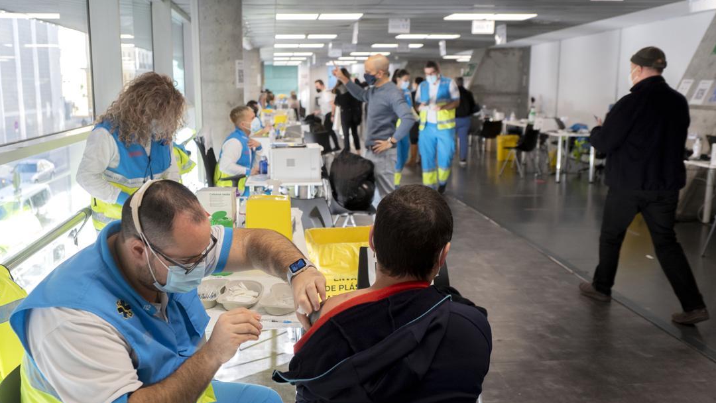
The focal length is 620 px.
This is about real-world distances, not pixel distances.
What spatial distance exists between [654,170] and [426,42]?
13.8 metres

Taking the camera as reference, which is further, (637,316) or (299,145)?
(299,145)

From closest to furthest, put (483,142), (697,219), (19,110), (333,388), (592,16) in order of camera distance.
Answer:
(333,388)
(19,110)
(697,219)
(592,16)
(483,142)

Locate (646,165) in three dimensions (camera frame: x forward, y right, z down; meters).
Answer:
(3.97, 1.86, -0.23)

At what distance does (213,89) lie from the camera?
8.73m

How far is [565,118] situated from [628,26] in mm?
2236

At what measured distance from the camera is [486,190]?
9.38 meters

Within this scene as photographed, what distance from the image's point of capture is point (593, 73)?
47.4 feet

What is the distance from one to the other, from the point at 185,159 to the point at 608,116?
9.25ft

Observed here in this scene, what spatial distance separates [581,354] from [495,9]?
299 inches

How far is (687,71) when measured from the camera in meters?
8.97

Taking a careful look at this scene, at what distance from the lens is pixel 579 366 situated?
11.5ft

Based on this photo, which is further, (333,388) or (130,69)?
(130,69)

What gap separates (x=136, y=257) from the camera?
1463 millimetres

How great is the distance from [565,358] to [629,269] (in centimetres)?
207

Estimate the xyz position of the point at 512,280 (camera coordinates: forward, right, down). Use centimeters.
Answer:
(503, 125, 64)

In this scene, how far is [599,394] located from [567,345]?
0.63m

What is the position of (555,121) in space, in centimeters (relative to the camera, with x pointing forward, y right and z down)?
(1203, 384, -155)

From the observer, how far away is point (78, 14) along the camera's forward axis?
5344 millimetres

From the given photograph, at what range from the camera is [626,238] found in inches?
251

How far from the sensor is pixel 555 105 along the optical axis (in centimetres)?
1684

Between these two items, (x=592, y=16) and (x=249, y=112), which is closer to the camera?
(x=249, y=112)

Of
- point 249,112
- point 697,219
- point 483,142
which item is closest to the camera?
point 249,112
